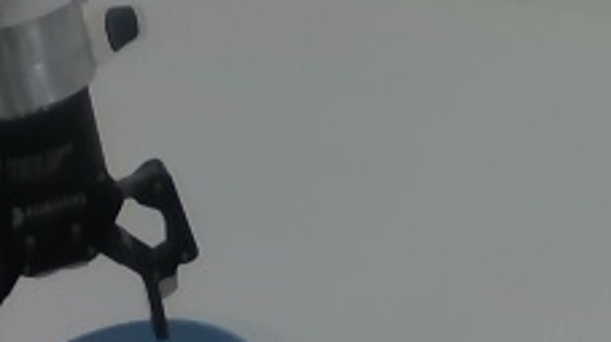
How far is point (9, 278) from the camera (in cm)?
91.2
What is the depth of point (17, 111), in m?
0.873
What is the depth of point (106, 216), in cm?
92.8
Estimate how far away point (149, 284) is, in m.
0.952
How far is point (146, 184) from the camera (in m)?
0.929
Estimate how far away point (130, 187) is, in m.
0.934
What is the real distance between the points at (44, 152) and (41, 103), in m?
0.026
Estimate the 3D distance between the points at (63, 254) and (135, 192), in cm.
5.3
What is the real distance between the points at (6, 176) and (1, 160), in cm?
1.0
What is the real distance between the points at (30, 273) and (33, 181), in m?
0.070
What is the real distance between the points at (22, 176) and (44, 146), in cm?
2.0
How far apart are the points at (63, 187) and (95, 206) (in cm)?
3.9
